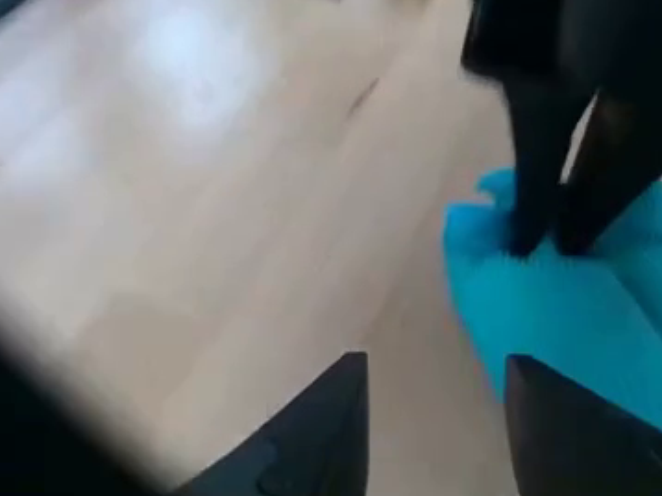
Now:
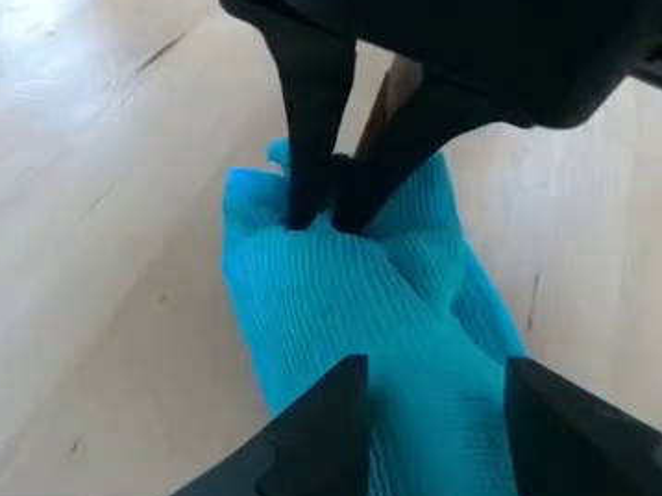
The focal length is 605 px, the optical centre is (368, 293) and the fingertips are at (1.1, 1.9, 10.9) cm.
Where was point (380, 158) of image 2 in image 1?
[600, 181]
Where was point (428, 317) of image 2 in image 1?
out of view
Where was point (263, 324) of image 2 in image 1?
[499, 349]
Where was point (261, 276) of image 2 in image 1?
[492, 303]
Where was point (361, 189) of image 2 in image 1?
[583, 213]
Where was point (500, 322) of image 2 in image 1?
out of view
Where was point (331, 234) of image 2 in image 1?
[556, 257]
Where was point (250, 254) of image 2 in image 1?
[479, 283]
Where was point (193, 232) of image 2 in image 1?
[418, 265]
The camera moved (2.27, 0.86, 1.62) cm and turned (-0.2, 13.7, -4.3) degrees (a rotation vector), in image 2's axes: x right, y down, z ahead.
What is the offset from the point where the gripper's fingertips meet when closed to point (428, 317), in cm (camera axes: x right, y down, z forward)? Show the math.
In image 1: out of view, so can't triangulate
Estimated depth ≈ 14.6 cm
Right of the camera = (x - centre x) · depth / focal length = (428 - 368) · 14.6 / 605 = 1.4 cm
Down from the camera = (y - centre y) · depth / focal length = (317 - 293) · 14.6 / 605 = 0.6 cm
From the fingertips = (right, down, depth) - fingertips = (1.4, 0.6, 14.6) - (1.1, 1.9, 10.9) = (0.3, -1.3, 3.7) cm
Between the fingers? no
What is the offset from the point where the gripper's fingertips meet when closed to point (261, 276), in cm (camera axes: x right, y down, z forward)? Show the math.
In image 1: (492, 303)
Lens distortion: small
Corrected for the turn = (492, 303) rotated by (0.2, -13.7, 4.3) degrees = (345, 304)
Shift in x = 345 - 261 = 84 px
Pixels from centre = 345 - 368 = -23 px
Depth = (focal length · move right - pixels from centre · move ahead) / shift = (605 · 2.27 - (-23) · 1.62) / 84 = (1373.35 - (-37.26)) / 84 = 1410.61 / 84 = 16.8 cm
Right of the camera = (x - centre x) · depth / focal length = (261 - 368) · 16.8 / 605 = -3.0 cm
Down from the camera = (y - centre y) · depth / focal length = (276 - 293) · 16.8 / 605 = -0.5 cm
From the fingertips = (right, down, depth) - fingertips = (-3.0, -0.5, 16.8) - (1.1, 1.9, 10.9) = (-4.1, -2.4, 5.9) cm
Between the fingers? no
